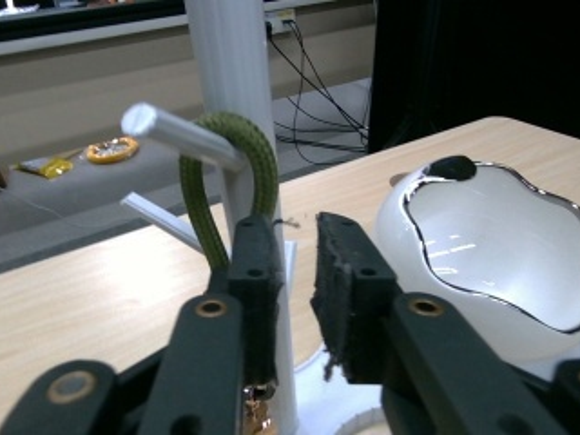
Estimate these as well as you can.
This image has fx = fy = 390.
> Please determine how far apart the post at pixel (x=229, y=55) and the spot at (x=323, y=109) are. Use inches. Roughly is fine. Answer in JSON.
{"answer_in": 76}
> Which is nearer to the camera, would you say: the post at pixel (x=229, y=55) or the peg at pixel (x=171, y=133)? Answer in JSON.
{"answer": "peg"}
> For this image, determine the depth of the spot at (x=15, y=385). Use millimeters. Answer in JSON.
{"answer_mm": 260}
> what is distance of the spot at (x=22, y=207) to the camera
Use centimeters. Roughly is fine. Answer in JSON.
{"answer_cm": 167}
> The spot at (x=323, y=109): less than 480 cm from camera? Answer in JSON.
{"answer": true}
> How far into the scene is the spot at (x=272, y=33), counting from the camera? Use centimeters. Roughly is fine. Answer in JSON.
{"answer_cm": 154}
